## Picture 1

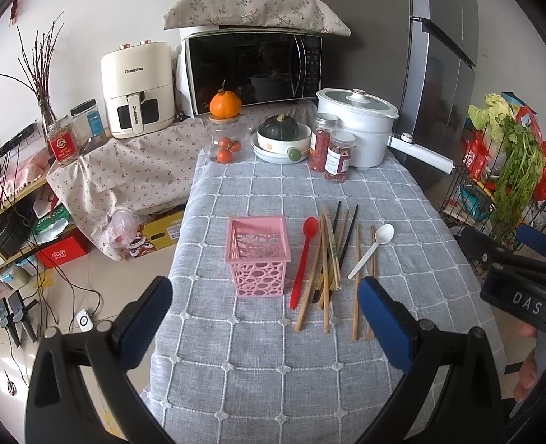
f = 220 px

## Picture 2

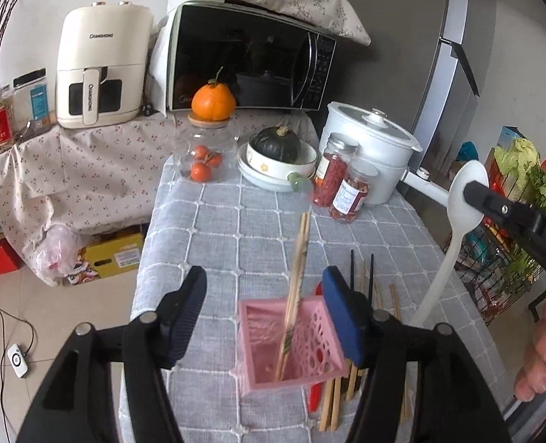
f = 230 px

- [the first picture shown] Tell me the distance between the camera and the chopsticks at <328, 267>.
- Roughly 349 mm.
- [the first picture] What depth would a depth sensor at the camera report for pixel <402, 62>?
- 495 mm from the camera.
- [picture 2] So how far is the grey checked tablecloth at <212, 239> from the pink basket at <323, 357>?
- Roughly 236 mm in a straight line.
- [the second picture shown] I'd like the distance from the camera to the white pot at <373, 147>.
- Its depth is about 412 mm.
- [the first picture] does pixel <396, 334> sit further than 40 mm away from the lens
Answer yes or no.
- yes
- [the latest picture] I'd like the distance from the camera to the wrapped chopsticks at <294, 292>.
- Close to 173 mm.
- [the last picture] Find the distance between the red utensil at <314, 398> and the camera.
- Looks like 199 mm.
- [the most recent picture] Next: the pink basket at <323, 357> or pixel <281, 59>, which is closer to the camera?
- The pink basket at <323, 357> is closer to the camera.
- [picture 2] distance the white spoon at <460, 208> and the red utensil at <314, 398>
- It comes to 232 mm.
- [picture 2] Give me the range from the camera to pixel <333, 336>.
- Roughly 167 mm.
